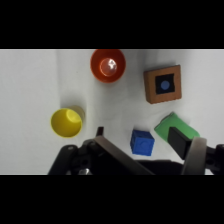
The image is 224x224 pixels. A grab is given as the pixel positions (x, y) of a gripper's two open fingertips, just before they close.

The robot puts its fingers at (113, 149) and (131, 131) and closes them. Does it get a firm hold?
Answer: No

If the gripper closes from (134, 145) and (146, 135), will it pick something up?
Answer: No

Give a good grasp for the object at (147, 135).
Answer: [[128, 148], [151, 132]]

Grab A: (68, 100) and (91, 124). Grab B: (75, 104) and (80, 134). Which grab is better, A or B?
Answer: B

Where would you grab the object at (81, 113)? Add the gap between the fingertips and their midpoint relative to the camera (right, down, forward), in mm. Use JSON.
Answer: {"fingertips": [[57, 108], [81, 131]], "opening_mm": 90, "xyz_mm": [-117, 19, 333]}

